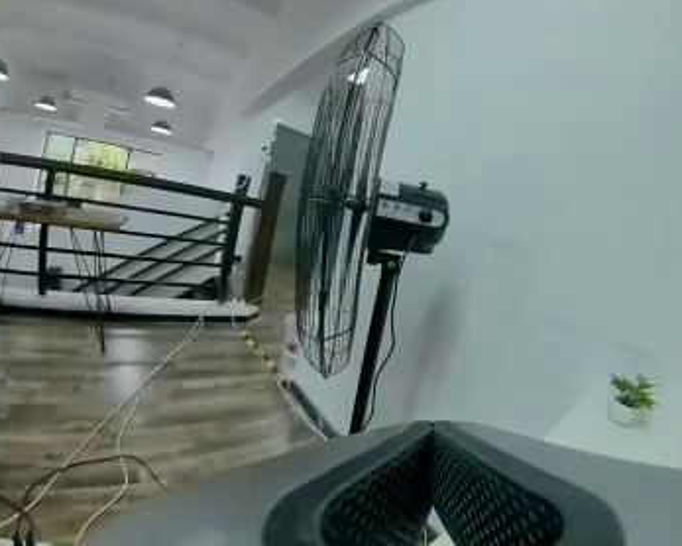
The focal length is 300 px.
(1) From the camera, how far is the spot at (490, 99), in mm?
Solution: I'd estimate 745 millimetres.
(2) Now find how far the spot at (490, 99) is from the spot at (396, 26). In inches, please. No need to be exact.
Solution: About 34 inches.
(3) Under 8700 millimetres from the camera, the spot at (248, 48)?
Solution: yep
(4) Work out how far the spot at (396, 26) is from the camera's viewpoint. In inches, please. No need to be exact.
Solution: Maybe 48 inches.
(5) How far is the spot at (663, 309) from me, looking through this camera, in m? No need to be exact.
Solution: That's 0.35 metres.
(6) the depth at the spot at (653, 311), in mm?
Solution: 368 millimetres.
